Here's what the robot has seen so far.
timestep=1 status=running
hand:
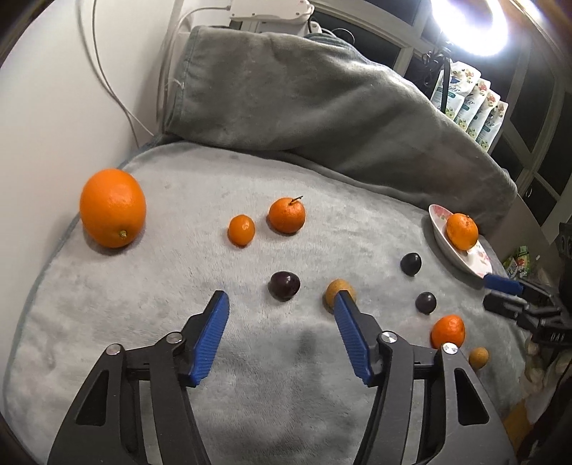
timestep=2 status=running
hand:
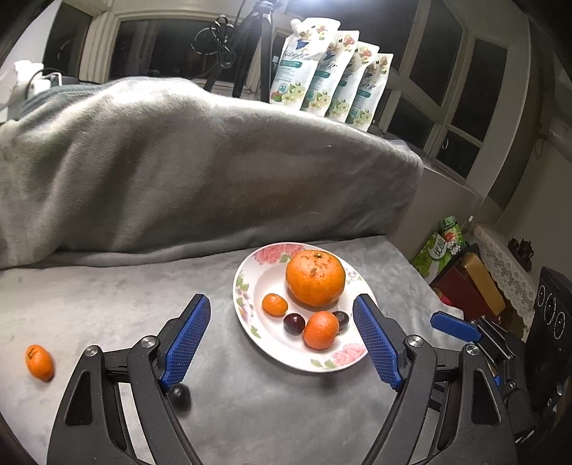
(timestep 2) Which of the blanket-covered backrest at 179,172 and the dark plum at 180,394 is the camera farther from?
The blanket-covered backrest
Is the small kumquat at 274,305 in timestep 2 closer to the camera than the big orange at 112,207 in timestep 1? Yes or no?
No
